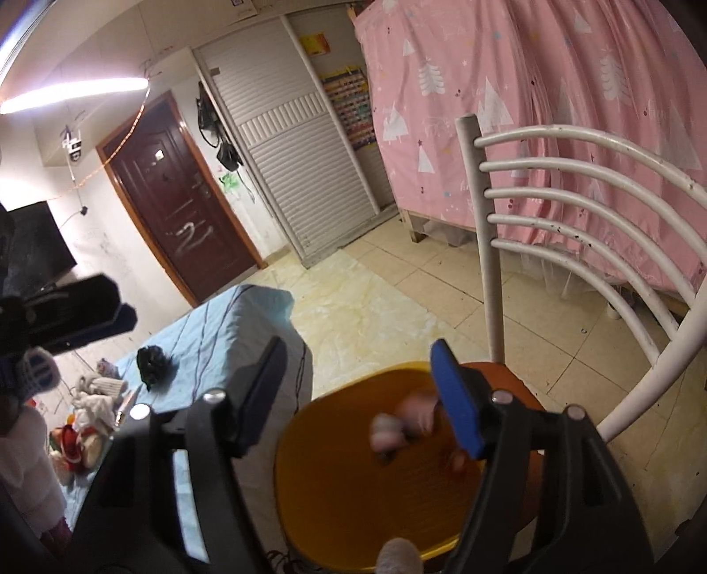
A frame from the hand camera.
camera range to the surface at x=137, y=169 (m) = 1.8
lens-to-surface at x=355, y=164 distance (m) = 2.0
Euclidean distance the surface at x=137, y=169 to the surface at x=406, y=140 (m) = 2.4
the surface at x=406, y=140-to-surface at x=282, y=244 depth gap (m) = 1.3
